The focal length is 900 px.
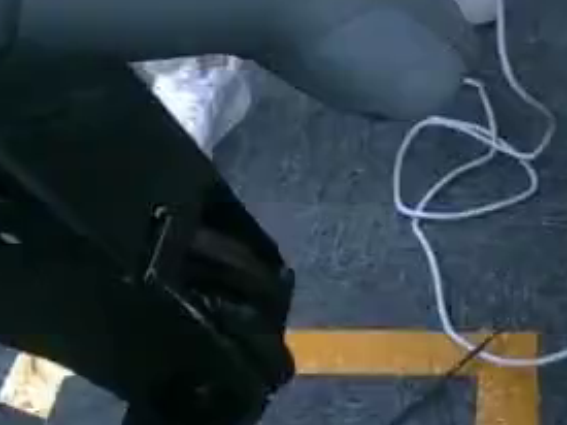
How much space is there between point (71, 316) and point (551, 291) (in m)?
0.798

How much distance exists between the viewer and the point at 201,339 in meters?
0.426

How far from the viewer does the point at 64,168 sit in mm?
383

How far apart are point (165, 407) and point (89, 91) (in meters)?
0.163

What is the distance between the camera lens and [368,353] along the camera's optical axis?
104.4 cm

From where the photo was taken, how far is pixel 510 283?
43.78 inches

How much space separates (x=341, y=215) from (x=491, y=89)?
40.2 centimetres

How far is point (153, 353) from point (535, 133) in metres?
1.045

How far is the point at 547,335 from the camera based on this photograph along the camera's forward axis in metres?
1.037

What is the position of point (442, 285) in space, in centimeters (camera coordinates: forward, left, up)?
(112.1, -20.2, -9.3)

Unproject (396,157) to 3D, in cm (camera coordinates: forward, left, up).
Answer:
(132.6, -17.0, 8.1)

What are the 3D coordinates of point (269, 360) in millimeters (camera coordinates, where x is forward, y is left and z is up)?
(455, 6, -74)

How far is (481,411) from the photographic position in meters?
0.962

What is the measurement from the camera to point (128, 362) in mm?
441

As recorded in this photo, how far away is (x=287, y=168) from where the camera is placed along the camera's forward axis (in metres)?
1.318

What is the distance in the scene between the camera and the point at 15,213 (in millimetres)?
377
